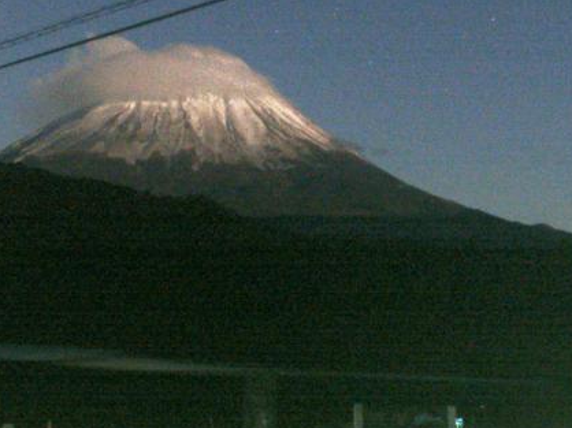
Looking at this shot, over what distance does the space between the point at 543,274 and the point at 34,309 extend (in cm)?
2020

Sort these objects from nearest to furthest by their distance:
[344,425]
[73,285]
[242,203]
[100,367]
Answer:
[344,425], [100,367], [73,285], [242,203]

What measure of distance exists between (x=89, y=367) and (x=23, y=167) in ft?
64.9

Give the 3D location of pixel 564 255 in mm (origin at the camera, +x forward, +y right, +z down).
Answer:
(45218, 10375, 1530)

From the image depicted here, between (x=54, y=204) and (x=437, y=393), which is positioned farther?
(x=54, y=204)

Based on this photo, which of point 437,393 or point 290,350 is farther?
point 290,350

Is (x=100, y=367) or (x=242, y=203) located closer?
(x=100, y=367)

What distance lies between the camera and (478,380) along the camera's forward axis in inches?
1589

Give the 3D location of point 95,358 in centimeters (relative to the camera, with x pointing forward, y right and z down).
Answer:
(4449, -695, 528)

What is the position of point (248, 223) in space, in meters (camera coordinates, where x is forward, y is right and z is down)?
(56.88, -1.76, 0.45)

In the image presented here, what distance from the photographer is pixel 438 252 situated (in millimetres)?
48959

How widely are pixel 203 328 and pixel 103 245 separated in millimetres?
6881

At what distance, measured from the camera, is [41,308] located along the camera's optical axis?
49571mm

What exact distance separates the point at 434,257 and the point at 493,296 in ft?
12.4

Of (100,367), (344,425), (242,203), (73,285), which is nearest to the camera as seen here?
(344,425)

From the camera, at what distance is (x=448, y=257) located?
158ft

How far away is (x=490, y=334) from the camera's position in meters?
44.6

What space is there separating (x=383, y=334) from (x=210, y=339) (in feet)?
22.8

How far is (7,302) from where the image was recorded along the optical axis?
48.4 m

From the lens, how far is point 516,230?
186 feet

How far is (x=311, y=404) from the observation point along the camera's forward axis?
133ft

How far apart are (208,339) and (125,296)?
4188 mm

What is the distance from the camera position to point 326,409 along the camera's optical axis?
40.1 metres
